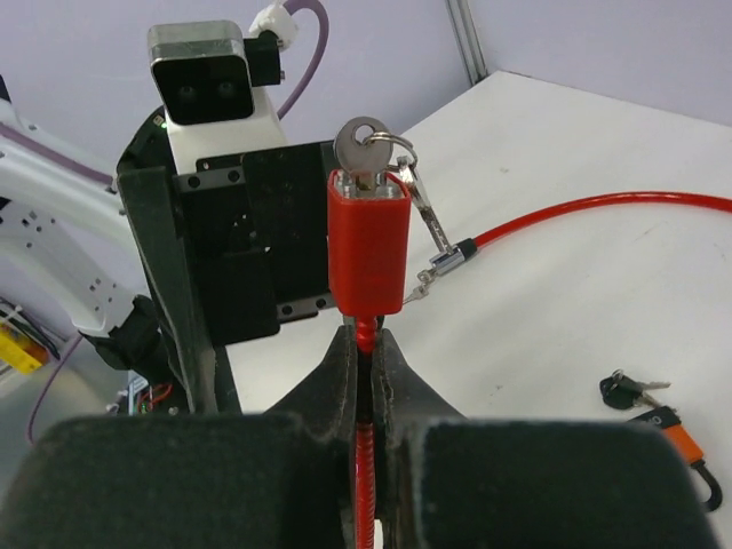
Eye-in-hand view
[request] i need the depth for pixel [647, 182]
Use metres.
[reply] It's roughly 0.538 meters from the lens.
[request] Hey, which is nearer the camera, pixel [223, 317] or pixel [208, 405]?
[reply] I'd say pixel [208, 405].
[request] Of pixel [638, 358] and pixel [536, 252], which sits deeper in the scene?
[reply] It would be pixel [536, 252].
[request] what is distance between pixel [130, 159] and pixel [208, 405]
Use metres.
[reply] 0.159 meters or so.
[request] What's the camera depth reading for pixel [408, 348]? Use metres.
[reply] 0.521 meters.
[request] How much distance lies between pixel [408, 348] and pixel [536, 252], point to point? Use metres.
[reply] I'd say 0.193 meters.
